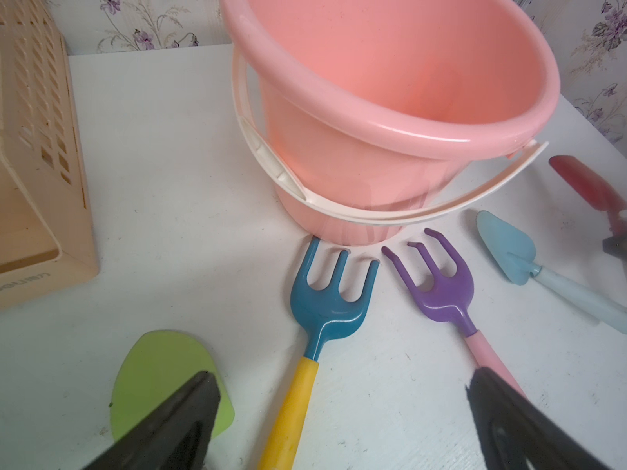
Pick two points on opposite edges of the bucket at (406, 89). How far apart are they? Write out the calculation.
Real size ≈ 19.4 cm
Edge pixels: (239, 122), (546, 122)
Size in the image = 546 − 239 = 307 px
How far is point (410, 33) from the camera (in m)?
0.247
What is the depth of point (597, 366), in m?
0.293
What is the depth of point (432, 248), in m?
0.311
